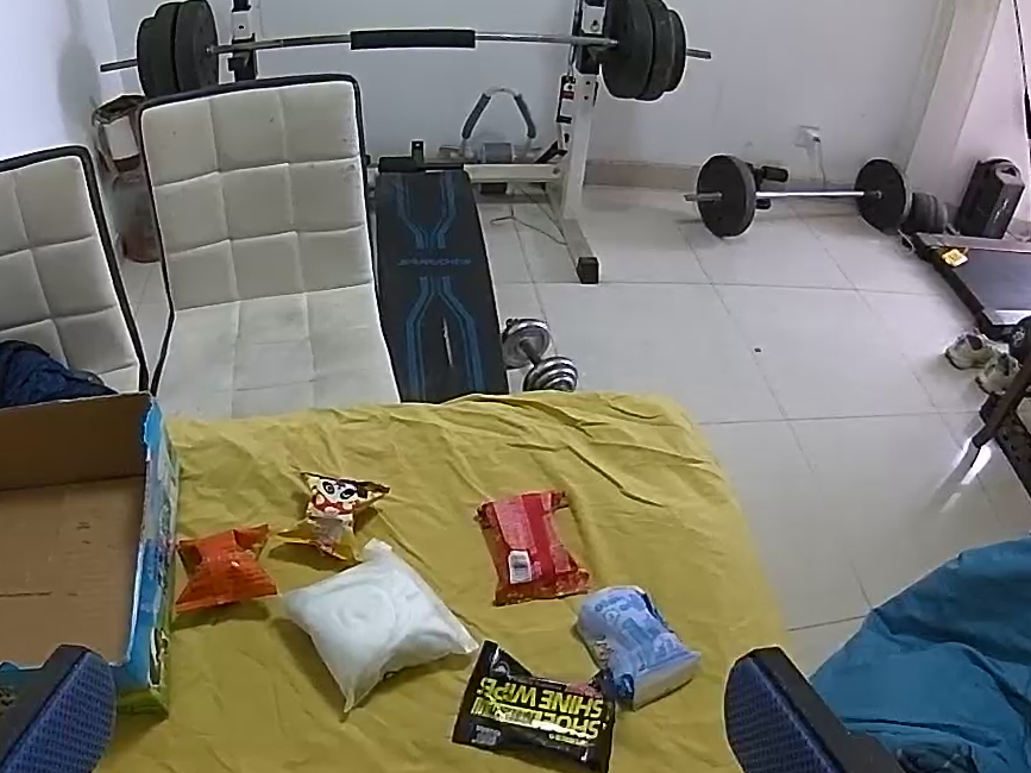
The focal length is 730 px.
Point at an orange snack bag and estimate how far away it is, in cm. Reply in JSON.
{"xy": [220, 570], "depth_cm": 57.2}
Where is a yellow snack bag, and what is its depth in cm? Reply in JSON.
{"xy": [337, 509], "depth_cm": 61.7}
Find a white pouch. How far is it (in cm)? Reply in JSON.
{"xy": [378, 617], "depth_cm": 53.8}
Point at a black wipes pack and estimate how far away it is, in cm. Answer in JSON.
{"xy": [535, 709], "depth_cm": 51.7}
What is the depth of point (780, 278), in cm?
212.9
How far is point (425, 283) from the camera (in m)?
1.789
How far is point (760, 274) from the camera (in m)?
2.139
